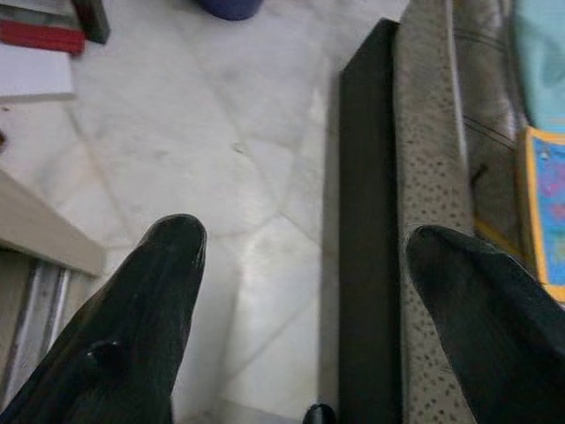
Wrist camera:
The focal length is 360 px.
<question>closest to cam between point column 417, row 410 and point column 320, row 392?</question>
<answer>point column 417, row 410</answer>
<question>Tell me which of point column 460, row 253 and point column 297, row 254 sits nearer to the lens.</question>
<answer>point column 460, row 253</answer>
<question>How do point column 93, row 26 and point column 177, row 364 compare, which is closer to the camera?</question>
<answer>point column 177, row 364</answer>
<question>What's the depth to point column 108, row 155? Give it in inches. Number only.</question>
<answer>27.6</answer>
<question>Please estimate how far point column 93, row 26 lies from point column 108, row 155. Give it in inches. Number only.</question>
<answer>10.6</answer>
